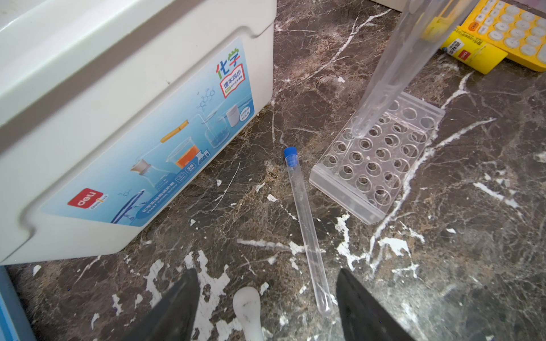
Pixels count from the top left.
**Scanning the image like a line of Arabic text, which would you come to first, the pestle at pixel (x=246, y=307) or the shiny printed label at pixel (x=153, y=138)?**
the pestle

**Suppose the shiny printed label at pixel (x=153, y=138) was accidentally set down in the pestle at pixel (x=246, y=307)'s spot. To return it, should it go left or right in this view?**
left

**Suppose the left side of the image were blacked out. Would the part of the rack at pixel (x=381, y=153) be hidden?**
no

